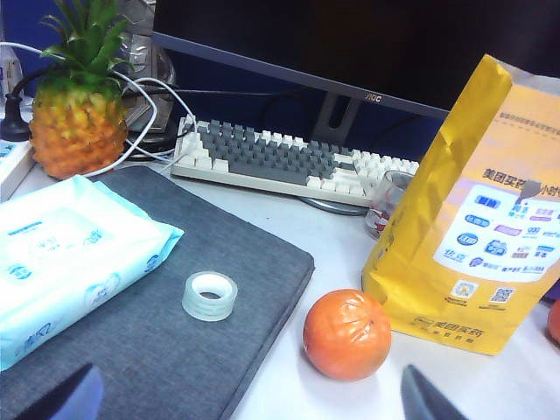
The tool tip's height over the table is 21.5 centimetres.
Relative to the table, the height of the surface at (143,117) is 6.9 centimetres.
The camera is 29.6 centimetres above the table.
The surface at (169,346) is 2.4 centimetres above the table.
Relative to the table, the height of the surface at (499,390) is 0.0 centimetres.
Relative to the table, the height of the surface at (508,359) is 0.0 centimetres.
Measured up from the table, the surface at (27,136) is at 4.2 centimetres.
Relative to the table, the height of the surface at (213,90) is 9.2 centimetres.
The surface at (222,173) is 2.9 centimetres above the table.
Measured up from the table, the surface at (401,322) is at 1.8 centimetres.
